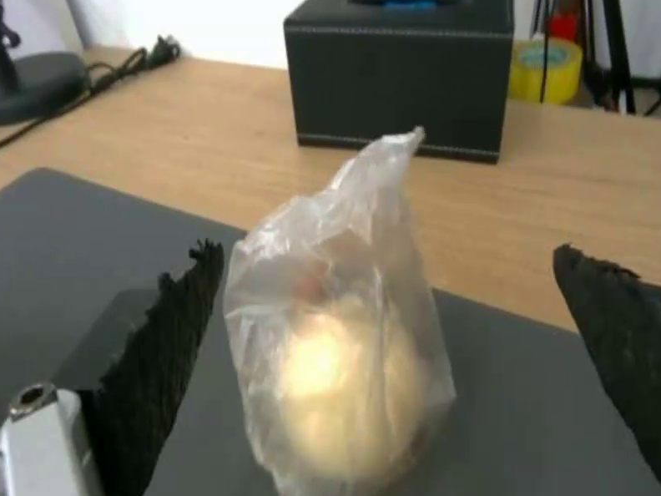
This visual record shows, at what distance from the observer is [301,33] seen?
372 mm

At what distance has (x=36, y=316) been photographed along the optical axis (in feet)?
1.038

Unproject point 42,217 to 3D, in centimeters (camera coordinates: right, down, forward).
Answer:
(-26.6, -2.1, 39.6)

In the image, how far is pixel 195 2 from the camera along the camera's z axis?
1.995ft

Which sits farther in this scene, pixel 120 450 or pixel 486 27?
pixel 486 27

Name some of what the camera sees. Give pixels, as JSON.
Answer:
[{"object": "small bag", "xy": [336, 349]}]

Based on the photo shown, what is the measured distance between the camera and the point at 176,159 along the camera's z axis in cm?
44.7

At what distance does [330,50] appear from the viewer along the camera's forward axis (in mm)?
370

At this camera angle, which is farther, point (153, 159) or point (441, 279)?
point (153, 159)

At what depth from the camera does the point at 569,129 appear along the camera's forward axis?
0.414 meters

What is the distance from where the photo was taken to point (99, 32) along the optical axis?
73.9 cm

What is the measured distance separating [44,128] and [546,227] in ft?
1.885

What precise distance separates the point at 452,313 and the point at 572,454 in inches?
3.73

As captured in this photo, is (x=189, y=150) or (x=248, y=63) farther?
(x=248, y=63)

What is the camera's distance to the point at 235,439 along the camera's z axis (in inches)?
9.34

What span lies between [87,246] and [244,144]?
168mm

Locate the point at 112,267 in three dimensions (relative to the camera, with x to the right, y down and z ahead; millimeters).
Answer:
(-176, 12, 342)

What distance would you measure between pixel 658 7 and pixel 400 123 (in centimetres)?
261.7
